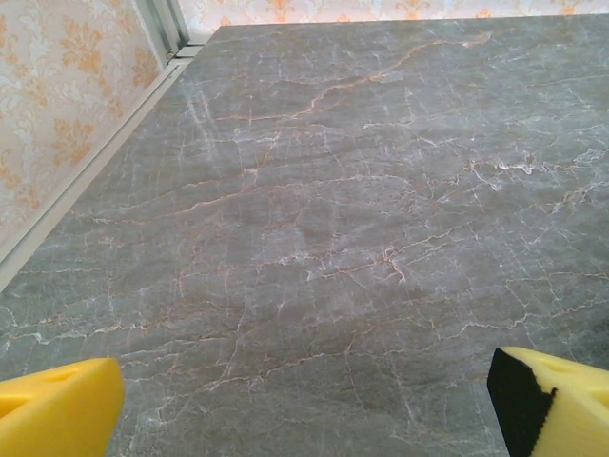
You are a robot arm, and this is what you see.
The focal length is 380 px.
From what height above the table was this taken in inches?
6.7 inches

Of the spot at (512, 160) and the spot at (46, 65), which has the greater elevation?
the spot at (46, 65)

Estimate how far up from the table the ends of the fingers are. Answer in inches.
3.0 inches

